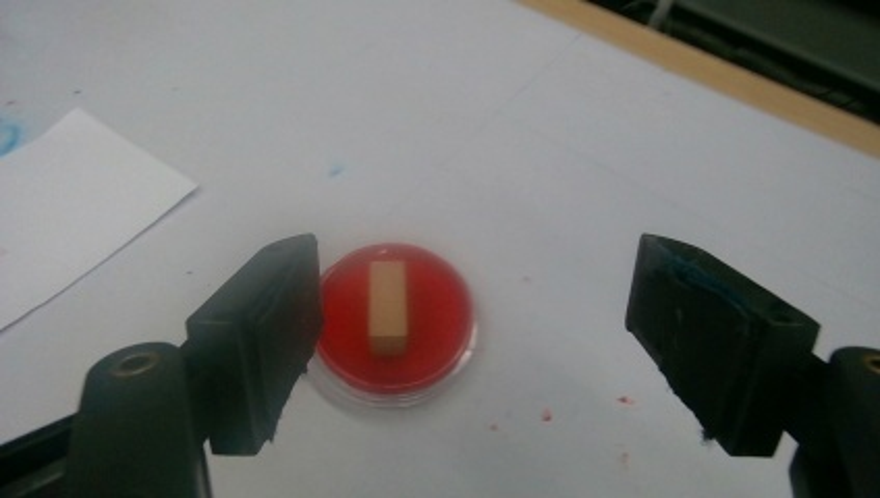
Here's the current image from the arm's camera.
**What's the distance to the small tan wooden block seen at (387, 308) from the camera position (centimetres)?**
Approximately 18.1 cm.

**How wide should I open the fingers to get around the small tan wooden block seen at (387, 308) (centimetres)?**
Approximately 1.5 cm.

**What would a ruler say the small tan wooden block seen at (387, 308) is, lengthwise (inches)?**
Approximately 1.5 in.

